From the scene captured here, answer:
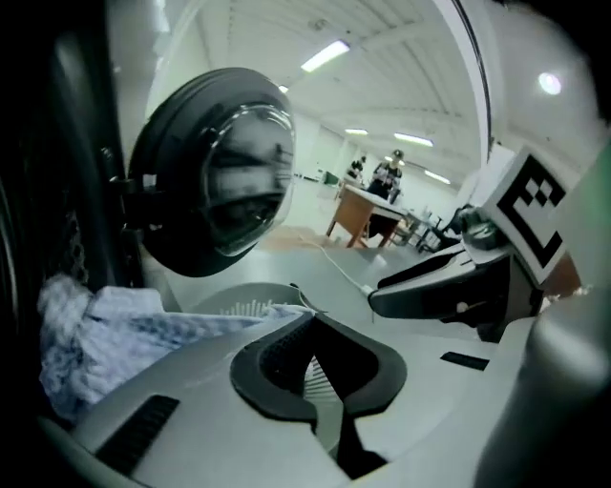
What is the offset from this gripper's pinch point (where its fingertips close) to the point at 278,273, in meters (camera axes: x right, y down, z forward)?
(-0.168, 0.100, 0.627)

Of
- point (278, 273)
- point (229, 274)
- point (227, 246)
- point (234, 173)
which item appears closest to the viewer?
point (234, 173)

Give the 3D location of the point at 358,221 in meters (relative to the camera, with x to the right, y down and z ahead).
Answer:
(0.418, -0.189, 1.179)

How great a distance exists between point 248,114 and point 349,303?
0.789 meters

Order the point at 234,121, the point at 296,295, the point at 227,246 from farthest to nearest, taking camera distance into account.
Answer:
the point at 296,295 > the point at 227,246 > the point at 234,121

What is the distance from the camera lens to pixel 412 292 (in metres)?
0.095

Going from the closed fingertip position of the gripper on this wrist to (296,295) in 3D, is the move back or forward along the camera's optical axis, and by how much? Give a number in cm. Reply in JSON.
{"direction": "forward", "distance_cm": 22.4}

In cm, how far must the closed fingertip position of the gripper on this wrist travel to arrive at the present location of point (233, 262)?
37.2

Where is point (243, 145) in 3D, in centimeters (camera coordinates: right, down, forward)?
(-10.9, -16.5, 20.3)

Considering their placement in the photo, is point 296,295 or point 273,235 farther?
point 273,235

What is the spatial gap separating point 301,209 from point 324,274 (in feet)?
6.034

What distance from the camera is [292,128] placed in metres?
0.310

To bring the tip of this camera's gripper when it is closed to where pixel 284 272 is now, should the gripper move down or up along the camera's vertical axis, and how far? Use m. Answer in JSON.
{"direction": "down", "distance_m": 0.097}

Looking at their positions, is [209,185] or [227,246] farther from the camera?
[227,246]

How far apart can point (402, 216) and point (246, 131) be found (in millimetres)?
1595

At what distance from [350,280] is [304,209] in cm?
190.1

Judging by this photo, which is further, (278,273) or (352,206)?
(352,206)

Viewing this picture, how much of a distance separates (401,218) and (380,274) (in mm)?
751

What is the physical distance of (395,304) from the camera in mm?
109

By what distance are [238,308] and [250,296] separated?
4.8cm

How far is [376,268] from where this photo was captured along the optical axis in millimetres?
1088

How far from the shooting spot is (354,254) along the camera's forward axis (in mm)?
1169

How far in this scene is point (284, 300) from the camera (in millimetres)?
345

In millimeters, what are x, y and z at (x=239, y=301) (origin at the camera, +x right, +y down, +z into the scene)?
(-162, 134, 303)

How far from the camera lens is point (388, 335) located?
0.568 metres

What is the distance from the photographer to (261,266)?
0.737 metres

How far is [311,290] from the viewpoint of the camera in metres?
0.702
